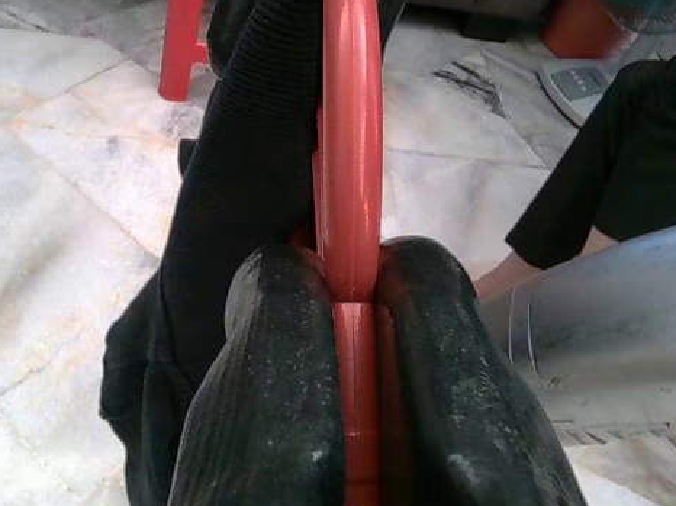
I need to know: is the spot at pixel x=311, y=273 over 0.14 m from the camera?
No
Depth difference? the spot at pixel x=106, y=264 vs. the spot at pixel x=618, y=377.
0.634 m
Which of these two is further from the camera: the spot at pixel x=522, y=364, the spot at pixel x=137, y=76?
The spot at pixel x=137, y=76
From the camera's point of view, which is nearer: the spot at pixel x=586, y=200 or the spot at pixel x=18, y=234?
The spot at pixel x=586, y=200
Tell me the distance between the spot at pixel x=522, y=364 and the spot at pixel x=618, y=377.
0.047 m
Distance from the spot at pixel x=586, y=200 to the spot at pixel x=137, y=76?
0.889 m
